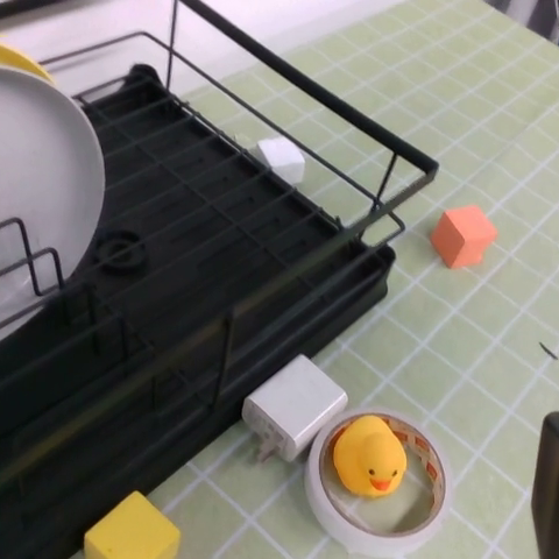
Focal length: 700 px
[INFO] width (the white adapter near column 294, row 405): 5.9 centimetres
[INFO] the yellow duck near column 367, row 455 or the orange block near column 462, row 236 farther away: The orange block
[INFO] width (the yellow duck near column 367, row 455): 4.8 centimetres
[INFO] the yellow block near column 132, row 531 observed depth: 37.9 centimetres
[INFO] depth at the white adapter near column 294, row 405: 45.4 centimetres
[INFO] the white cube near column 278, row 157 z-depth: 64.4 centimetres
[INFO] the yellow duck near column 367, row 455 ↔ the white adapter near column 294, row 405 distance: 5.6 centimetres
